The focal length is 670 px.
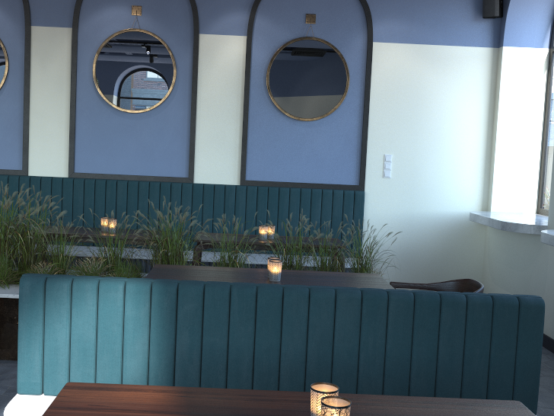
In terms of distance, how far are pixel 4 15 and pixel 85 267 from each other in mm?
3352

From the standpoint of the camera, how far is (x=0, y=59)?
6770 mm

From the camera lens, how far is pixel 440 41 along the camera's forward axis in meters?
7.00

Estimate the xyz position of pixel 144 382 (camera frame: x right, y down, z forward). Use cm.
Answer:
(-56, 73, 281)

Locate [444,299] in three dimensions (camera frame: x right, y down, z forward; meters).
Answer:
(0.70, 0.38, 2.85)

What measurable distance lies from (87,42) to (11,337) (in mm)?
3434

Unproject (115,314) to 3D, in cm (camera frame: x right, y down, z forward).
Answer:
(-67, 44, 278)

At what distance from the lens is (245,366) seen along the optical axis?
283 centimetres

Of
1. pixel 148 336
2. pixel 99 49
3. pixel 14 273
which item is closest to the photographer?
pixel 148 336

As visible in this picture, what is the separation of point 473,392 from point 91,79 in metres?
5.24

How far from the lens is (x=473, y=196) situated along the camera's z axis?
7.16m

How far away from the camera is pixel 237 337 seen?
2813 mm

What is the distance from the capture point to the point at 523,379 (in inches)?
114

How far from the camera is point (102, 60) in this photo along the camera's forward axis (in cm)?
682

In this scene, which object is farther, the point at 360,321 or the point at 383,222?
the point at 383,222

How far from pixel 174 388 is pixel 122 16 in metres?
5.47

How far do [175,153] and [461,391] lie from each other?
465cm

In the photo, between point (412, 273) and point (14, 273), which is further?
point (412, 273)

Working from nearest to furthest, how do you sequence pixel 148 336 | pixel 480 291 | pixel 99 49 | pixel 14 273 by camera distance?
1. pixel 148 336
2. pixel 480 291
3. pixel 14 273
4. pixel 99 49

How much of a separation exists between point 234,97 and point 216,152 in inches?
23.3

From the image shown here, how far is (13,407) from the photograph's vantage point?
105 inches

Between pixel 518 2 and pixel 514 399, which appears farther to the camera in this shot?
pixel 518 2

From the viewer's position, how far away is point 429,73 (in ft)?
23.1
